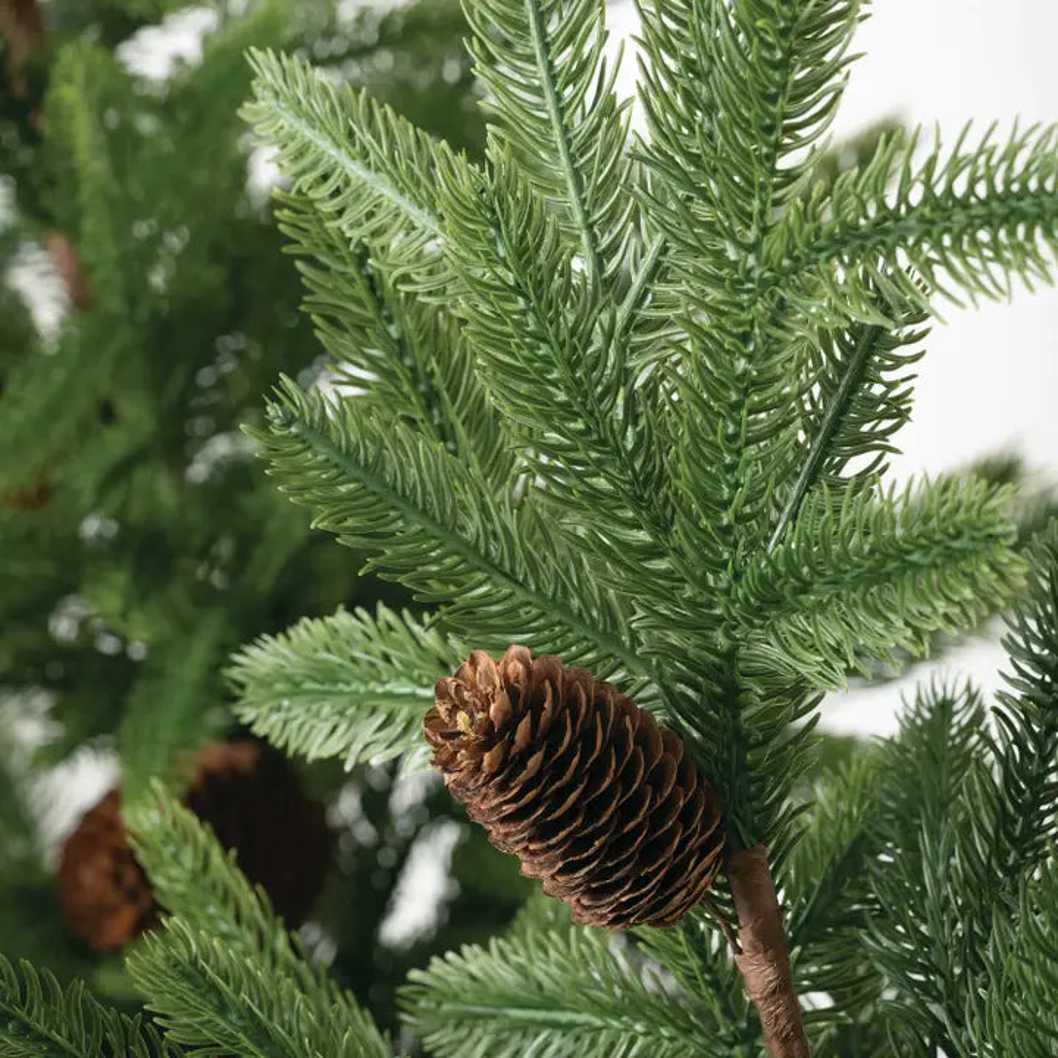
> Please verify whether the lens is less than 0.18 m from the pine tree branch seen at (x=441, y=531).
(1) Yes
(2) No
(2) No
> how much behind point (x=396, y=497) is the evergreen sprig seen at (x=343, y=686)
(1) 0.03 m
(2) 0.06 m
(2) 0.06 m
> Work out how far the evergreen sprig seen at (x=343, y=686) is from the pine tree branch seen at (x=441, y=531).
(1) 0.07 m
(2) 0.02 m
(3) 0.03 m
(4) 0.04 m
(1) 0.07 m
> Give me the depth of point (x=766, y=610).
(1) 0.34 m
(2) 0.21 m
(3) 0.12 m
(1) 0.34 m
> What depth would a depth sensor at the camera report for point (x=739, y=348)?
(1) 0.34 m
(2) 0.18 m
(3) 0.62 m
(1) 0.34 m
